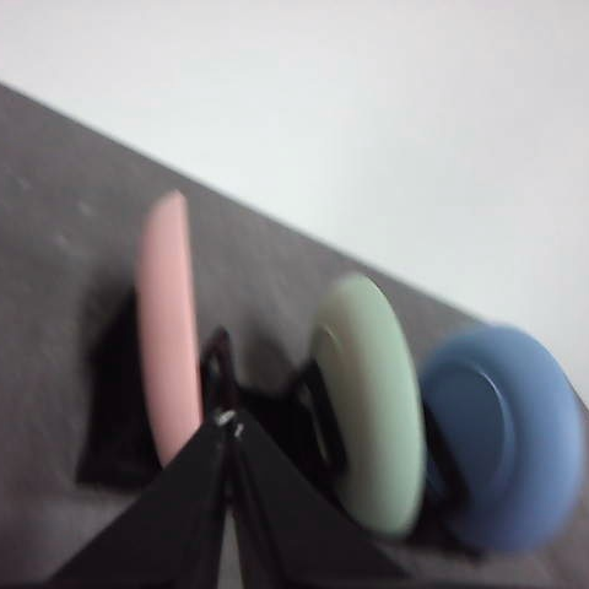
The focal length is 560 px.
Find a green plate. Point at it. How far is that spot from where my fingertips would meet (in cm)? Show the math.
Where the fingertips would meet: at (233, 428), depth ≈ 12.3 cm
Green plate: at (372, 399), depth ≈ 35.0 cm
Ahead = object depth - fingertip depth = 35.0 - 12.3 = 22.7 cm
Right of the fingertips ≈ 8.9 cm
Down from the fingertips ≈ 3.6 cm
Straight-line distance = √(ahead² + right² + down²) = √(22.7² + 8.9² + 3.6²) = 24.6 cm
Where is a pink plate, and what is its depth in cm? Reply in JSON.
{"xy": [168, 325], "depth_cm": 27.8}
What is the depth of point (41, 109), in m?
0.69
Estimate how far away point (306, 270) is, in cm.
78.0
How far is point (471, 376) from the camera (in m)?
0.47
